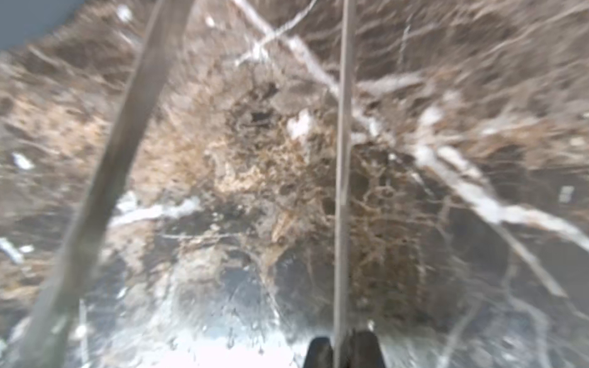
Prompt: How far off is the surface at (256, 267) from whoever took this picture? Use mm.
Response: ~144 mm.

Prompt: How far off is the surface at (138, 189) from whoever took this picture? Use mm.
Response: ~147 mm.

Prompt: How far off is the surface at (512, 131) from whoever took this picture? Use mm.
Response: ~126 mm.

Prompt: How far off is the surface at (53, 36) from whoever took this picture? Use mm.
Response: ~146 mm.

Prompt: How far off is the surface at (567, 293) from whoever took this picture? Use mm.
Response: ~129 mm.

